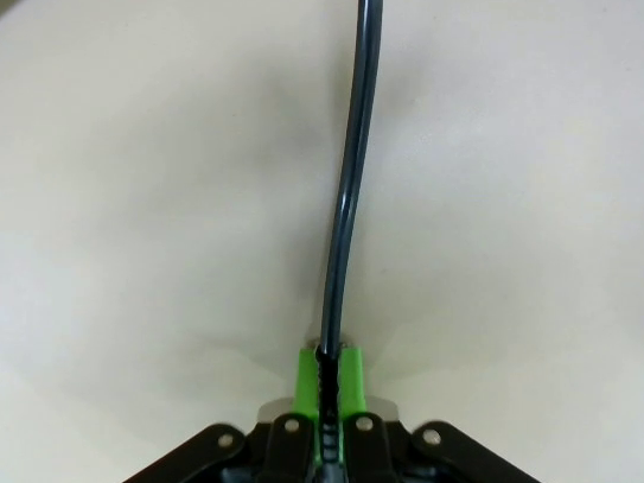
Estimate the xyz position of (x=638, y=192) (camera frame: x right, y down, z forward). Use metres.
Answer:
(0.125, -0.020, 0.137)

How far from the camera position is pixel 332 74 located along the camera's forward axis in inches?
5.18

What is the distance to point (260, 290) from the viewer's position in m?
0.153

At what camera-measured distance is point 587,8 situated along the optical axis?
12.0cm

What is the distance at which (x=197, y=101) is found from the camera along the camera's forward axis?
13.5 cm

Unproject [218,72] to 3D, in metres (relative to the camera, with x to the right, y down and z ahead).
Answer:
(-0.034, -0.056, 0.132)

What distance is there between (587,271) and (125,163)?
17.9 centimetres

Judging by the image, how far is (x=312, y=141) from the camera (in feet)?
0.453

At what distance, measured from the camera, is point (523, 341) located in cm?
15.6

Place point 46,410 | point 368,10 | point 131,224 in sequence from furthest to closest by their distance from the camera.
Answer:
point 46,410 → point 131,224 → point 368,10

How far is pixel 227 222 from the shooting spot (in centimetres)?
14.7

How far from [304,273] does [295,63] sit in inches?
2.81

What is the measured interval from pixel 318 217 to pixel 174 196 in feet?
0.167

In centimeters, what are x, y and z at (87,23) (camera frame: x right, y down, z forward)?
(-8.5, -8.0, 12.7)

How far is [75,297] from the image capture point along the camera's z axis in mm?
157

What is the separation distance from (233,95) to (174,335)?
0.304 feet

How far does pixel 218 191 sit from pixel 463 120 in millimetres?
86

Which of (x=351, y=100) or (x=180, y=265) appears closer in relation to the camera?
(x=351, y=100)

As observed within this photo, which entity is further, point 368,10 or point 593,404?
point 593,404

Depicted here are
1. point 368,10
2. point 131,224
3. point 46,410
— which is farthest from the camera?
point 46,410

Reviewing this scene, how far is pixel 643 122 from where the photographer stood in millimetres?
130

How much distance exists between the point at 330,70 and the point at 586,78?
0.303ft

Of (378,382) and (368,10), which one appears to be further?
(378,382)
